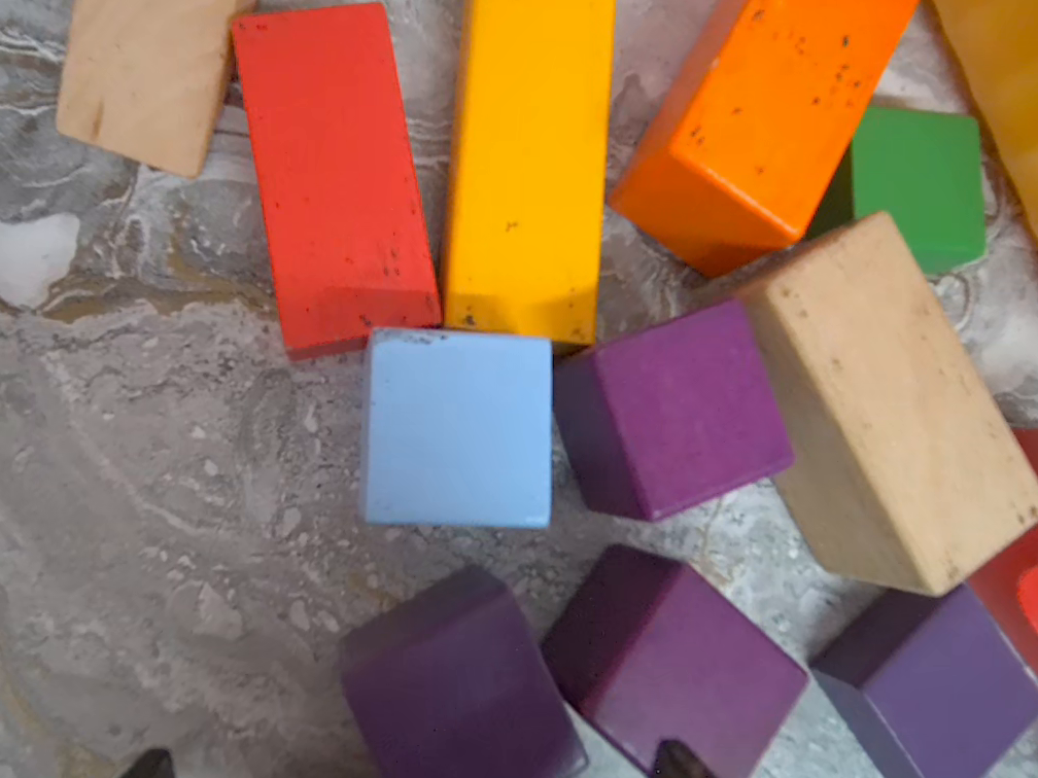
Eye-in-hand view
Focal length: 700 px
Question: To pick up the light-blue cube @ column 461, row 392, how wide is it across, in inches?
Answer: 1.2 in

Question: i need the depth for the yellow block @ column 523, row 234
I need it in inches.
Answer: 5.2 in

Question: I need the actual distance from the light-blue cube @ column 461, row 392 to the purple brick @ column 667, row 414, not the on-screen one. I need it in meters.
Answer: 0.036 m

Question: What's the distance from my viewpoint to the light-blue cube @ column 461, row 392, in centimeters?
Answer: 11.3 cm

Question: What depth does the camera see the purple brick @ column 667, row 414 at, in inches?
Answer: 4.6 in

